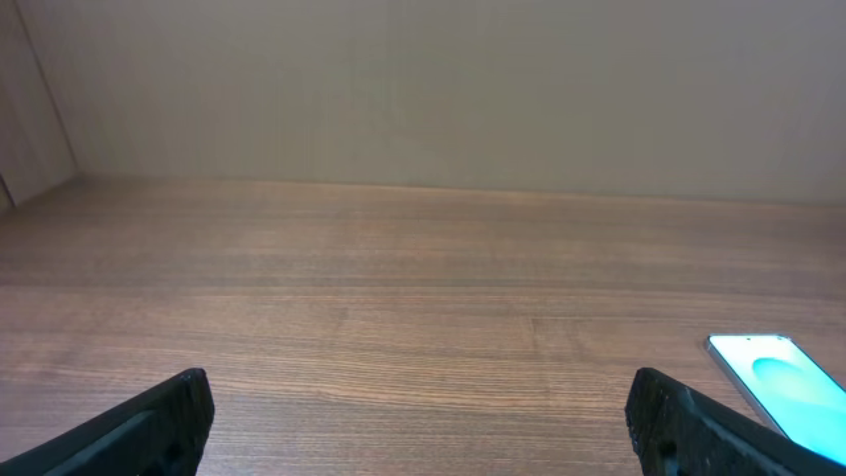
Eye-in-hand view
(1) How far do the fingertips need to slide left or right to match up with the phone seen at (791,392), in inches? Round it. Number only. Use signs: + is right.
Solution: +10
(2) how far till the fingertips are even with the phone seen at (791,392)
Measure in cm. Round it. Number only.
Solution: 16
